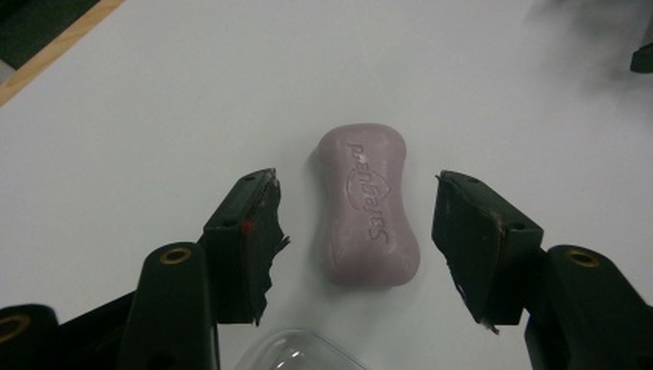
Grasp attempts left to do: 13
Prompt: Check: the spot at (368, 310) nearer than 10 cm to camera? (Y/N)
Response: N

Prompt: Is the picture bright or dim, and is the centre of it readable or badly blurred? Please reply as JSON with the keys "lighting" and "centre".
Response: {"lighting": "dim", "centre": "readable"}

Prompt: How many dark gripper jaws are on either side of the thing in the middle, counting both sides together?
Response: There are two gripper jaws.

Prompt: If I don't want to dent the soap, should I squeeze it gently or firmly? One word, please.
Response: Gently

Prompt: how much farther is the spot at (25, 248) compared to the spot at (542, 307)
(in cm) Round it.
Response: The gap is 14 cm.

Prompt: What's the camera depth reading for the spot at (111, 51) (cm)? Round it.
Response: Roughly 27 cm from the viewpoint.

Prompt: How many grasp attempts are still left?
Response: There are 13 grasp attempts left.

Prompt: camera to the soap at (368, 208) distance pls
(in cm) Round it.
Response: That's 17 cm.

